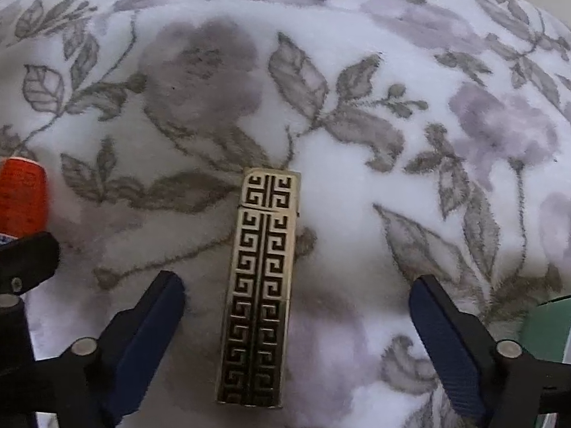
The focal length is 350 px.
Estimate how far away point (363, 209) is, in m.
0.133
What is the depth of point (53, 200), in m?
0.127
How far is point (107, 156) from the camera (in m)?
0.138
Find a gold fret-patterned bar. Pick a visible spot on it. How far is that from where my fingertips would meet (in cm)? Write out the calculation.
Where the fingertips would meet: pixel (296, 277), depth ≈ 12.9 cm
Gold fret-patterned bar: pixel (257, 305), depth ≈ 10.8 cm
Ahead = object depth - fingertip depth = 10.8 - 12.9 = -2.1 cm
Right of the fingertips ≈ -1.3 cm
Down from the fingertips ≈ 0.4 cm
Total distance = √(ahead² + right² + down²) = √((-2.1)² + (-1.3)² + 0.4²) = 2.5 cm
